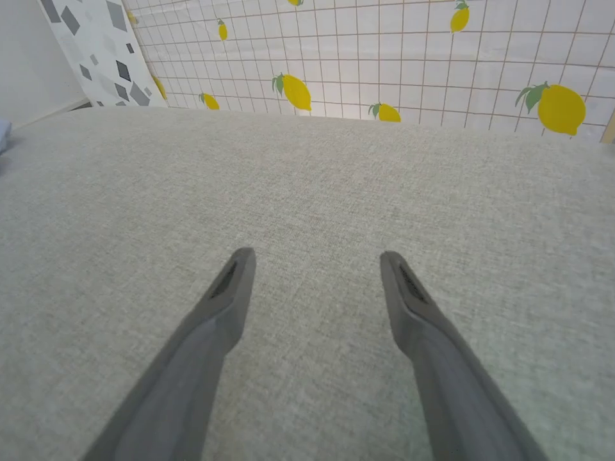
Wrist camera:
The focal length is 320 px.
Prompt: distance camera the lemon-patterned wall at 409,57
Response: approximately 65.7 cm

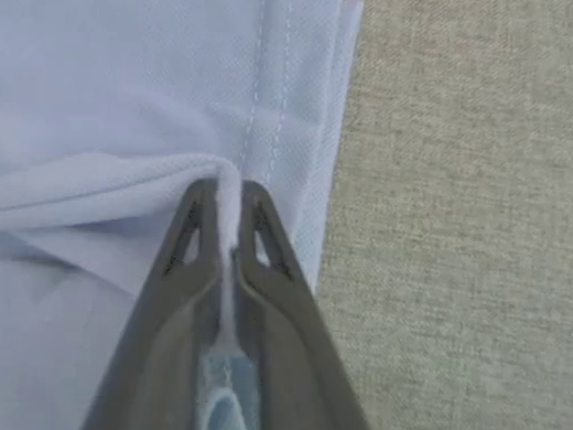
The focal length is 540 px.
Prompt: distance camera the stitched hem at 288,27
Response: approximately 12.6 cm

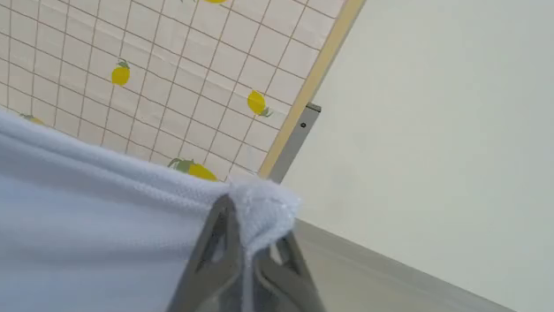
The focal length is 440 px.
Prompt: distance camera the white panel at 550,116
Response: approximately 85.9 cm

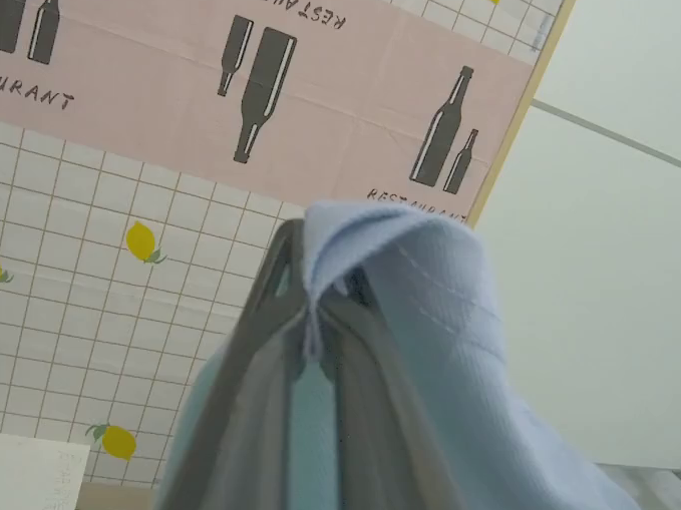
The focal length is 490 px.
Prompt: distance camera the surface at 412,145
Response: approximately 72.6 cm

